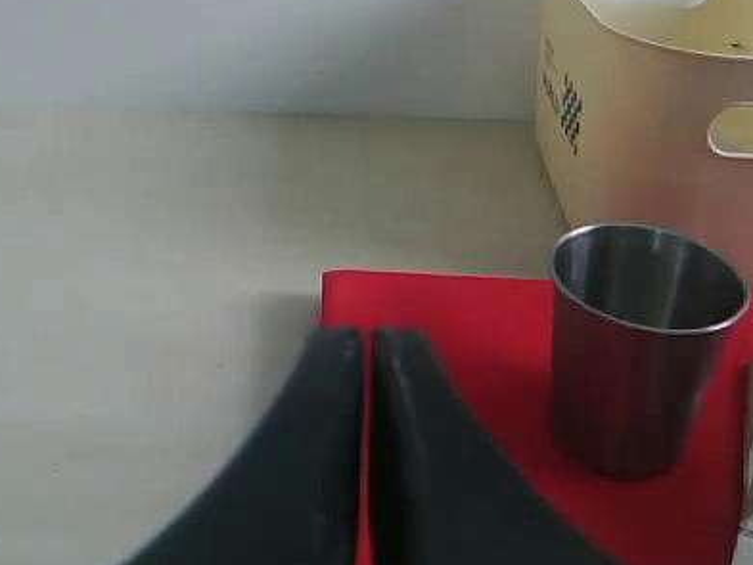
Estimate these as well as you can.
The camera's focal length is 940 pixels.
Estimate the width of the cup: is it below 3 cm?
A. No B. Yes
A
Toward the cup, does the red cloth located at column 669, row 527 need to move up or down in the image?
A. up B. down
A
Which way, right or left, should the red cloth located at column 669, row 527 be shifted to be centred horizontally in the image?
A. left B. right
A
